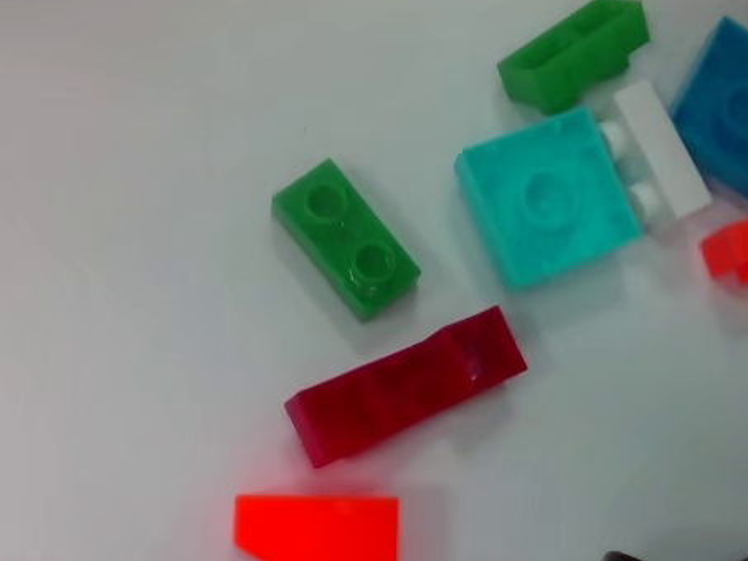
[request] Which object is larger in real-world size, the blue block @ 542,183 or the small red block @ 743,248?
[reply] blue block
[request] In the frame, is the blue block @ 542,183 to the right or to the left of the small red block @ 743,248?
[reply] left
